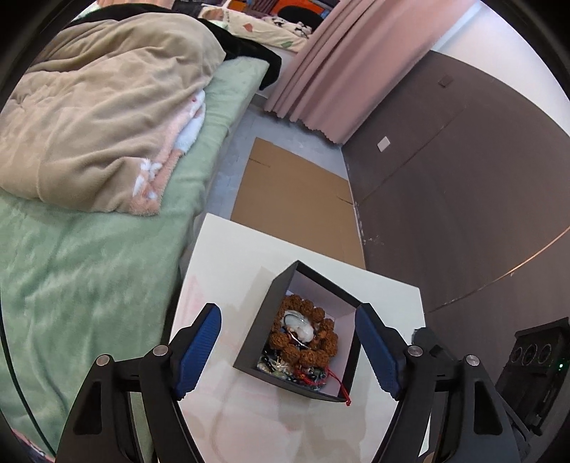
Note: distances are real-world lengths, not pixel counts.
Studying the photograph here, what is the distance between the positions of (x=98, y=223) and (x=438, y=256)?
946 millimetres

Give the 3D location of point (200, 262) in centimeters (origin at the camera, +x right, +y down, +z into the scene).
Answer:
(-9.4, 1.6, 22.6)

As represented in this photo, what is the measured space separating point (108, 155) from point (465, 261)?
935 millimetres

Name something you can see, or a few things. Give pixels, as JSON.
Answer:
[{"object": "black box", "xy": [265, 321]}, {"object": "brown bead bracelet", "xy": [314, 342]}, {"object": "thin silver bangle", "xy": [298, 329]}]

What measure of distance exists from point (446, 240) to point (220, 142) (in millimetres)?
813

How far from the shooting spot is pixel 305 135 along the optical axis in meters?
1.45

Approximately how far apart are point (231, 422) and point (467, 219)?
0.89 metres

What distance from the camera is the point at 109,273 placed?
0.555ft

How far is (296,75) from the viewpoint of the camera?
42.33 inches

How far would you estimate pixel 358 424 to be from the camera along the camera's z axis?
0.21m

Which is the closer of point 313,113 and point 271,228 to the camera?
point 271,228

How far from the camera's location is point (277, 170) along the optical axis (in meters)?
1.10

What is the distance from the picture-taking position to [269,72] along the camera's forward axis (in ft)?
2.92

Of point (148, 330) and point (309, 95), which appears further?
point (309, 95)

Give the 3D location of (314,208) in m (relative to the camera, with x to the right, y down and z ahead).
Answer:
(0.141, -0.197, 1.090)

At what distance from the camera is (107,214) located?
190 millimetres

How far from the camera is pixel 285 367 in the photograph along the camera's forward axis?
0.20 meters

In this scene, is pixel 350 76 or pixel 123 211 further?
pixel 350 76
